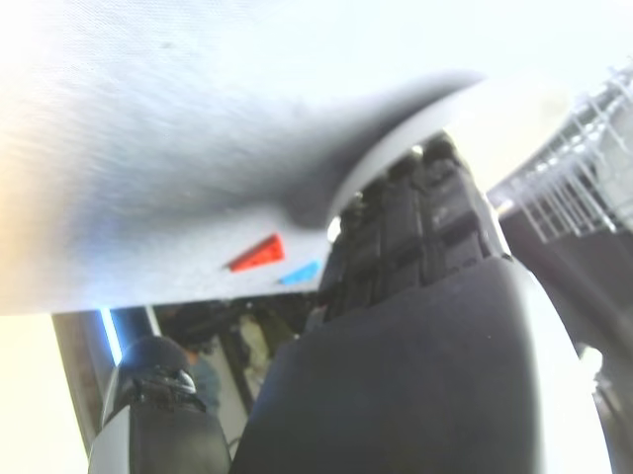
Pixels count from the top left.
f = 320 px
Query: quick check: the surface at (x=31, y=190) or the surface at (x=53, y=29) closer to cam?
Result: The surface at (x=53, y=29)
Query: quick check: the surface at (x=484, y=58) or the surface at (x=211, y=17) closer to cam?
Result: The surface at (x=211, y=17)
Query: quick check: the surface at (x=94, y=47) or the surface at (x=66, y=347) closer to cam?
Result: The surface at (x=94, y=47)
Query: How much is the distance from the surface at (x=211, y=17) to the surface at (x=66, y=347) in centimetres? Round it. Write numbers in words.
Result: Fifty-one centimetres
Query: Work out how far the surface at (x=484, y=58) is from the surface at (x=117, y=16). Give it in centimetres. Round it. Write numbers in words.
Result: Seventeen centimetres
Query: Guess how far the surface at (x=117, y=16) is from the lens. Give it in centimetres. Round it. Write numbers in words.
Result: Eight centimetres
